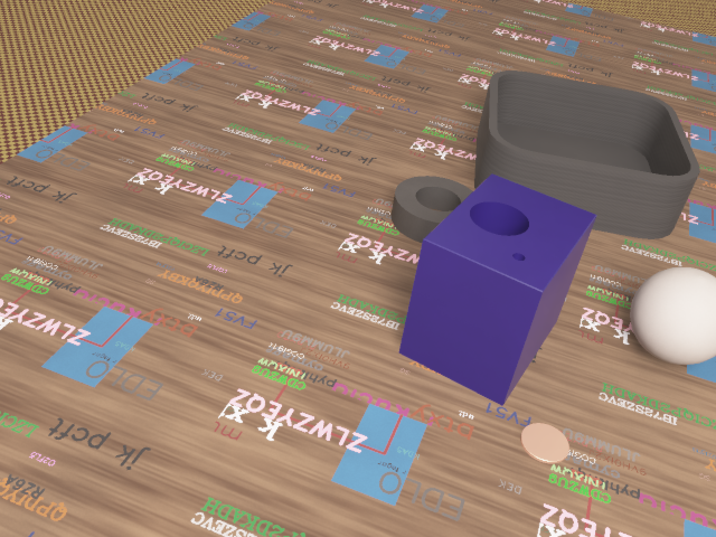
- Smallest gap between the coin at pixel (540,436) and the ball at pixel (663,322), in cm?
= 8.3
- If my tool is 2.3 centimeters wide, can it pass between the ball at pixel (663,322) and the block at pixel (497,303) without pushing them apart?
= yes
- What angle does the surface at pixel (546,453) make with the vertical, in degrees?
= 89
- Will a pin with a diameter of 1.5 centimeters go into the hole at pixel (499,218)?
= yes
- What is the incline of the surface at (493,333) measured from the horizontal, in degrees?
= 90
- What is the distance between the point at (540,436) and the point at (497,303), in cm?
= 7.5
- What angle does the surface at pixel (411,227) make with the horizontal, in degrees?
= 90
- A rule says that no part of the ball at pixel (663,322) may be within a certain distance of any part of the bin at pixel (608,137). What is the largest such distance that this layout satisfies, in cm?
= 9.6
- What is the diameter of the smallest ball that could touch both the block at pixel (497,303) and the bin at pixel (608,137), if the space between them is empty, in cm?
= 9.5
